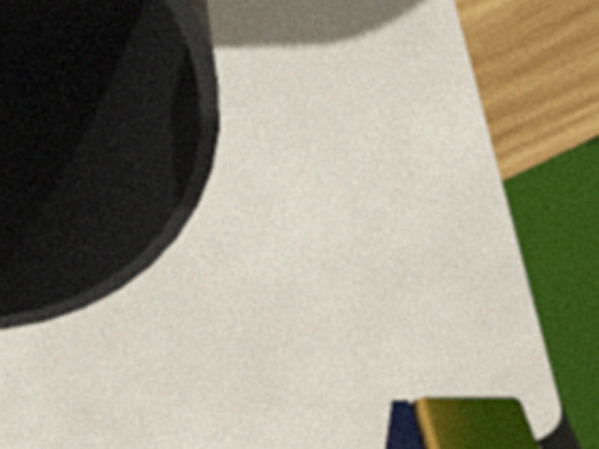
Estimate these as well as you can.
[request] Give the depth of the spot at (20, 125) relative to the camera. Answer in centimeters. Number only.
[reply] 24.1
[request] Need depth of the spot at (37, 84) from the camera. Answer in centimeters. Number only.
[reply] 25.6
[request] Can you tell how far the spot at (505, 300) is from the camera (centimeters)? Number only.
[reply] 34.8
